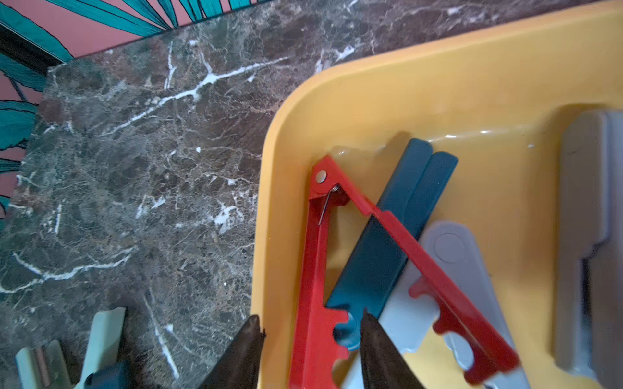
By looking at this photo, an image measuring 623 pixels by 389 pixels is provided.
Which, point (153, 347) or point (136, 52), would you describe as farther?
point (136, 52)

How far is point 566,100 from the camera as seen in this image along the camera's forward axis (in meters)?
0.137

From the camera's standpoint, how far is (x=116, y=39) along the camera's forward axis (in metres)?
0.363

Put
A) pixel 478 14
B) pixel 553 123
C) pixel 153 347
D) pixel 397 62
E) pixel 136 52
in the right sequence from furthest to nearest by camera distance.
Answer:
pixel 136 52 → pixel 153 347 → pixel 478 14 → pixel 553 123 → pixel 397 62

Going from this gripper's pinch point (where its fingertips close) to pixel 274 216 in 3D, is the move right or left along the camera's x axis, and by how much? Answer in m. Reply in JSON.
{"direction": "left", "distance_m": 0.020}

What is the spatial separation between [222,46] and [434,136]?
262mm

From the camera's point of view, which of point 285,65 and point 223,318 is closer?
point 223,318

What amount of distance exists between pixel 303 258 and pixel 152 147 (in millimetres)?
242

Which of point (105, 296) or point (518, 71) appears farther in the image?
point (105, 296)

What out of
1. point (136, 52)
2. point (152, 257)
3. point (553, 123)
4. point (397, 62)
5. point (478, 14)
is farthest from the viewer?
point (136, 52)

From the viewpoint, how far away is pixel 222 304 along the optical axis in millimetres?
202

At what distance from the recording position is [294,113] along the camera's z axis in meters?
0.137

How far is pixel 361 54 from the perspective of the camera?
211 mm

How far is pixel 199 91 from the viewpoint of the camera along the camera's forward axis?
265 millimetres

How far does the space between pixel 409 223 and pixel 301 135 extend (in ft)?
0.302

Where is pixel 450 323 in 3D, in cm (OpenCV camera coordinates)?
(6.9, 5.6, 10.6)

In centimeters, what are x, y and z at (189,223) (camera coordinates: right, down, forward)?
(-12.6, 2.3, 23.1)

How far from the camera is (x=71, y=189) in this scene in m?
0.300

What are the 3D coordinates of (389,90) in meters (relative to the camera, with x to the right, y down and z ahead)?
(0.051, -0.064, 0.136)

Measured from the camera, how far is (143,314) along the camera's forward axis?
22.5 centimetres

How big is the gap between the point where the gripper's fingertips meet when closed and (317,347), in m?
0.056

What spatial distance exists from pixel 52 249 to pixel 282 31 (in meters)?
0.391

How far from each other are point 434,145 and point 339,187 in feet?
0.272

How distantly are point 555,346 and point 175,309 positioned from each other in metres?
0.289

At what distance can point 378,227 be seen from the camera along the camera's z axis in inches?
5.86

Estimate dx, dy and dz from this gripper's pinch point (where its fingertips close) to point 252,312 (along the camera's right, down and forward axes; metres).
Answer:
(-0.030, 0.005, 0.021)

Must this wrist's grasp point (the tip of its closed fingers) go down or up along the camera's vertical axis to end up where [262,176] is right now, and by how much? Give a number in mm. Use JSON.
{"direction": "up", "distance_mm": 64}
